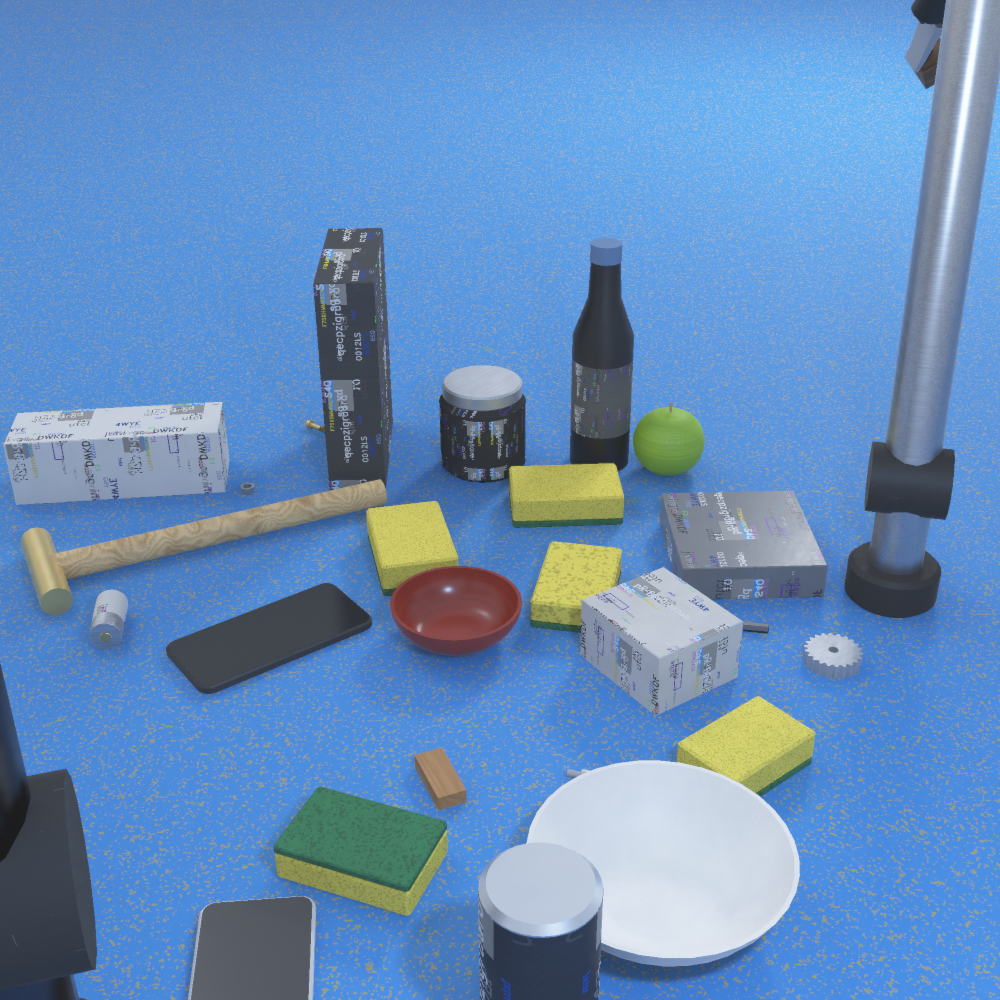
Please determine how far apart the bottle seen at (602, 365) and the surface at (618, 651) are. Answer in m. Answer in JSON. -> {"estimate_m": 0.35}
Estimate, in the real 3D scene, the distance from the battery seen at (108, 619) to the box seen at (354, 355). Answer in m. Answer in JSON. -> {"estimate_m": 0.33}
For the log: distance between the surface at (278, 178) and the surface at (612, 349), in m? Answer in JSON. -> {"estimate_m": 1.15}
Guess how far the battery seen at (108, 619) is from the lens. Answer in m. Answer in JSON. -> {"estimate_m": 1.08}
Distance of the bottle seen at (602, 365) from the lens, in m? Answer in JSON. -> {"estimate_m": 1.28}
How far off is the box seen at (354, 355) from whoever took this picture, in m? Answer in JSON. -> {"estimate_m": 1.24}
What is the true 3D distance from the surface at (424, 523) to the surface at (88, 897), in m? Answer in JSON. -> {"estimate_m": 0.59}
